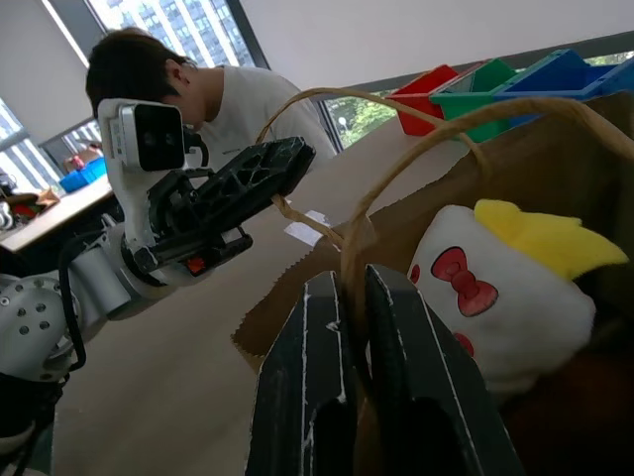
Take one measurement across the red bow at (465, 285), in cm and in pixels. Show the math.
Real span: about 3.4 cm
Endpoints: (440, 256), (486, 309)
Span in the image = sqrt((486 - 440)^2 + (309 - 256)^2) = 70 px
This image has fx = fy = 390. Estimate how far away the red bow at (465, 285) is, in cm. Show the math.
Depth = focal length * real span / span in the image = 390 * 3.4 / 70 = 18.9 cm
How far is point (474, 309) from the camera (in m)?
0.175
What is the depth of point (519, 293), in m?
0.164
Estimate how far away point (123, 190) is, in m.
0.234
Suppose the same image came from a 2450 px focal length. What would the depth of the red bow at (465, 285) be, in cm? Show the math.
Depth = focal length * real span / span in the image = 2450 * 3.4 / 70 = 119.0 cm
